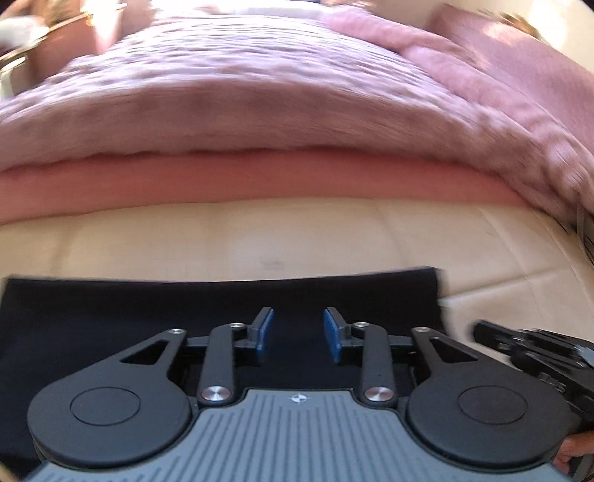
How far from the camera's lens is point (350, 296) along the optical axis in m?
0.21

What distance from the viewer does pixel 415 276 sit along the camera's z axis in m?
0.22

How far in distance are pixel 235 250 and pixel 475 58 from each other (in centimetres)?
214.9

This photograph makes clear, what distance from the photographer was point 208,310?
7.82 inches

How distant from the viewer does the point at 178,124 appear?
0.32 m

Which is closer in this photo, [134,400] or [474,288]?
[134,400]

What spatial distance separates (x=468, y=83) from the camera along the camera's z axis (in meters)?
0.61

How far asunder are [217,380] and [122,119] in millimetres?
378

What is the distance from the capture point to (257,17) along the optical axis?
1.43m

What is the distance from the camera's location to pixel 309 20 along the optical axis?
1487 mm

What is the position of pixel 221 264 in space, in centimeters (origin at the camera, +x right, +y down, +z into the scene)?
(-7.4, 1.7, 26.1)

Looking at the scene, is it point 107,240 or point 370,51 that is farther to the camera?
point 370,51

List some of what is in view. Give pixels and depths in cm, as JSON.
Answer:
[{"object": "salmon sheet", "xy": [260, 178], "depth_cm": 34.4}, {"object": "fluffy pink blanket", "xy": [260, 111], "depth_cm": 33.2}, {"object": "black pants", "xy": [223, 300], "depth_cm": 20.1}, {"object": "cream leather cushion", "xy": [260, 240], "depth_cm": 28.7}]

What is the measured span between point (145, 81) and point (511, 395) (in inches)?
18.04

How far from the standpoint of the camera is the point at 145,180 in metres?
0.32

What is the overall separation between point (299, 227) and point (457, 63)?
94.0 centimetres

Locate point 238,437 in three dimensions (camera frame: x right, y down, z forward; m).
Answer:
(-0.012, 0.039, 0.046)

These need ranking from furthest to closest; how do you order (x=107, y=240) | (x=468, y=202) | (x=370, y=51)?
(x=370, y=51) → (x=468, y=202) → (x=107, y=240)
